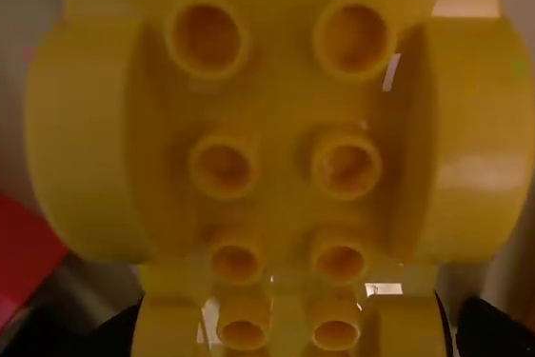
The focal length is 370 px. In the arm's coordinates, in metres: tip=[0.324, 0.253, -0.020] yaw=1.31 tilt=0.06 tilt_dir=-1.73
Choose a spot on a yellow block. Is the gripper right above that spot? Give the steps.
Yellow block: pixel (286, 98)
Spot straight below the gripper: (307, 322)
Error right in the image: about -0.002 m
Error up in the image: about 0.061 m
Image right, in the arm's axes = (cos(yaw), sin(yaw)) = (cos(1.31), sin(1.31)) = (0.258, 0.966)
Image up, in the arm's axes = (-sin(yaw), cos(yaw)) = (-0.966, 0.258)
Move = error right * image right + error up * image up = -0.002 * (0.258, 0.966) + 0.061 * (-0.966, 0.258) = (-0.059, 0.014) m
New position = tip + move = (0.324, 0.253) + (-0.059, 0.014) = (0.265, 0.267) m
Distance to move = sqrt((-0.059)^2 + 0.014^2) = 0.061 m
Lined up (within 0.02 m)? 0.061 >= 0.02, so no
